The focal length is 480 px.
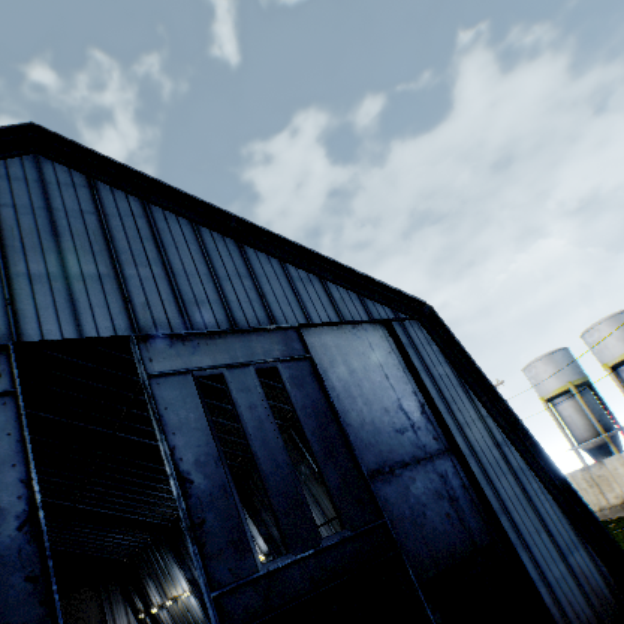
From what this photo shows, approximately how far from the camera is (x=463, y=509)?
12637mm

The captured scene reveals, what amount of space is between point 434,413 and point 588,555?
631 cm

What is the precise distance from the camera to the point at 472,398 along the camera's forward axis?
51.9ft

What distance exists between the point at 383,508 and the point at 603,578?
796 cm

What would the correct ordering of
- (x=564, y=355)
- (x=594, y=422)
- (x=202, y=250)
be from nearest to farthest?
1. (x=202, y=250)
2. (x=594, y=422)
3. (x=564, y=355)

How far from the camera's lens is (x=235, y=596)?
818cm

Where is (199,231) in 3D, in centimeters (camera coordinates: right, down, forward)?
(-322, -226, 1367)

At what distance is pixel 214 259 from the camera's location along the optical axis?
1330 cm

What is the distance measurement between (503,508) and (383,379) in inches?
193

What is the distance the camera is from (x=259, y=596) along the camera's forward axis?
8.40 metres

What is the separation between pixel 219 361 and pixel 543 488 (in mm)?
11073

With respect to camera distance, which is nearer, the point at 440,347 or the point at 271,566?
the point at 271,566

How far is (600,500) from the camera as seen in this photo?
3315 centimetres

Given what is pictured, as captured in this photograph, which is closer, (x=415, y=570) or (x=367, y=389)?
(x=415, y=570)

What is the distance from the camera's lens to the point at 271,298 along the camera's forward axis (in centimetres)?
1359

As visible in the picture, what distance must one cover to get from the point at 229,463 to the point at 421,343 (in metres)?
15.6

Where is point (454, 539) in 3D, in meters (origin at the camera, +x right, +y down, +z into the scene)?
(3.56, 5.74, 11.86)

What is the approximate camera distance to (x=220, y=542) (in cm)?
861

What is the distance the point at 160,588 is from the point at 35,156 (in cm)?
4063

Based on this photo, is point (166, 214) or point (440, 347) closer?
point (166, 214)

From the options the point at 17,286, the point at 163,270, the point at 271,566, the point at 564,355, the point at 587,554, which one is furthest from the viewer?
the point at 564,355

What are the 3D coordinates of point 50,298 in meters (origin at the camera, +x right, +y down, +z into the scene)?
(-5.59, -0.27, 9.93)

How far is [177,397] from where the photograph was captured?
995 centimetres
